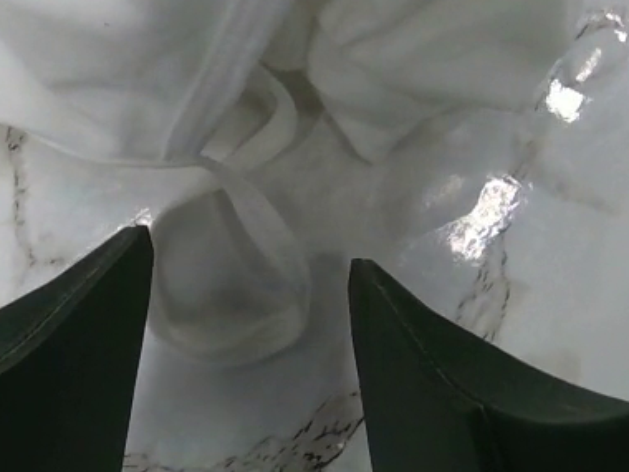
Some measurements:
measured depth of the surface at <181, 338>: 16 cm
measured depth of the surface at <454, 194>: 16 cm
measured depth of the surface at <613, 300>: 17 cm
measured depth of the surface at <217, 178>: 16 cm
